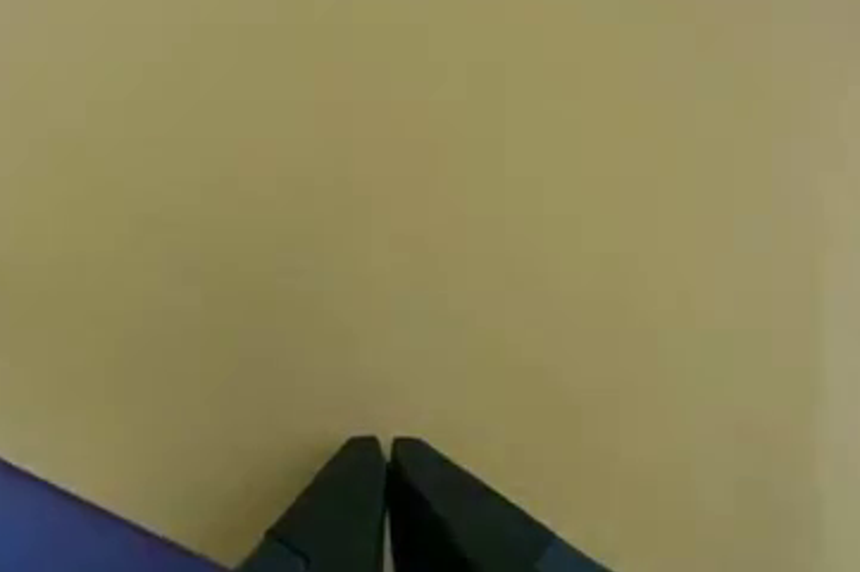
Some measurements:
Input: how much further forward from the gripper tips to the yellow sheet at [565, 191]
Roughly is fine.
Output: 3 centimetres
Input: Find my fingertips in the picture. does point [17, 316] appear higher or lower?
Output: higher
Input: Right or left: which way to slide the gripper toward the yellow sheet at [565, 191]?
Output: right
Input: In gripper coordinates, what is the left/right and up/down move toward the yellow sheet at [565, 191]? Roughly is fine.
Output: 3 centimetres right / 4 centimetres up
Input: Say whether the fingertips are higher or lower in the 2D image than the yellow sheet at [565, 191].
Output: lower
